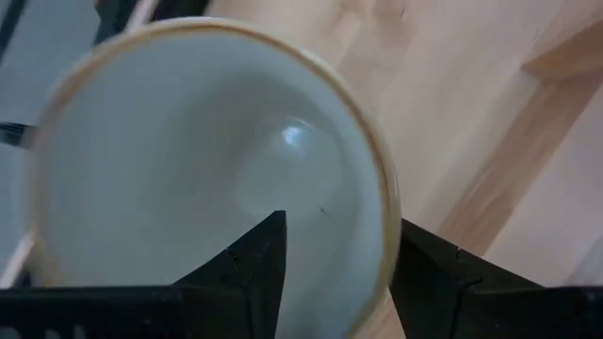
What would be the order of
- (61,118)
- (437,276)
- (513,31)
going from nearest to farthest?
(437,276), (61,118), (513,31)

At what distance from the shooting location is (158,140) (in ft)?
0.369

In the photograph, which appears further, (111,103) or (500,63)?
(500,63)

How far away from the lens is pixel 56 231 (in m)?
0.096

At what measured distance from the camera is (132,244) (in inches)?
4.40

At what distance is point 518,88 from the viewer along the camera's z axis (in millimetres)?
176

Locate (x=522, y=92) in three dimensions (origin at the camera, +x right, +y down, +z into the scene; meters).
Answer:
(0.127, -0.045, 0.176)

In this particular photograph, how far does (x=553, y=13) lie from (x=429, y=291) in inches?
7.61

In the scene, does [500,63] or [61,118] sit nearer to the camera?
[61,118]

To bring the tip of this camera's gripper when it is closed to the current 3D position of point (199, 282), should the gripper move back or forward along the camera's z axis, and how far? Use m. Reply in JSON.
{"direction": "back", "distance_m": 0.051}

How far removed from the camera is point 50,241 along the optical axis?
94 millimetres

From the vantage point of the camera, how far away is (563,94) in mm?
171

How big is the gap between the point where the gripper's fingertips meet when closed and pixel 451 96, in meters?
0.125

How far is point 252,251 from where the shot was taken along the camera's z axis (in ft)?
0.239

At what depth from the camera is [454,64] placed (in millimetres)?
182

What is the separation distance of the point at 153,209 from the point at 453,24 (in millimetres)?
191

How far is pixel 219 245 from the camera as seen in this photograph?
13.1 centimetres

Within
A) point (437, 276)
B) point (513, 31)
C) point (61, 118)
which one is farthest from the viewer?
point (513, 31)

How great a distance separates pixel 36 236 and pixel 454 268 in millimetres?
117

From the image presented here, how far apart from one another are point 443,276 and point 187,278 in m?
0.053

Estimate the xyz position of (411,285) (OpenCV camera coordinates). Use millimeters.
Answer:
(28, 30, 79)

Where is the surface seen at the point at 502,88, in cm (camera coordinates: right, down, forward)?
(11.7, -4.8, 17.8)

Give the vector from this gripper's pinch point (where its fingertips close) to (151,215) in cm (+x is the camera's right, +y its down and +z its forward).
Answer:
(-6.9, -0.2, 0.8)

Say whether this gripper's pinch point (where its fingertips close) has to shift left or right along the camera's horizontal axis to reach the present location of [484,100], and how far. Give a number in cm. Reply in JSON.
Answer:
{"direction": "right", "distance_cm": 9.7}

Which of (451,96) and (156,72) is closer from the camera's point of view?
(156,72)

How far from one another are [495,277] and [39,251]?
12.4 cm

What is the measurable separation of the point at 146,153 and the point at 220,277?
2.79 inches
